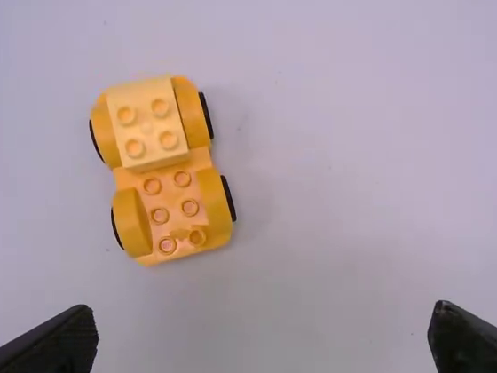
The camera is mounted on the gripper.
**How distant is the car from the gripper fingertips?**
approx. 11.2 cm

**Which way is the pale yellow block from the gripper, left or right?**
left

**How far ahead along the tool axis is the pale yellow block from the TCP?**
approx. 9.3 cm

**vertical offset of the pale yellow block from the tool axis in the gripper's own frame?**
up 3.1 cm

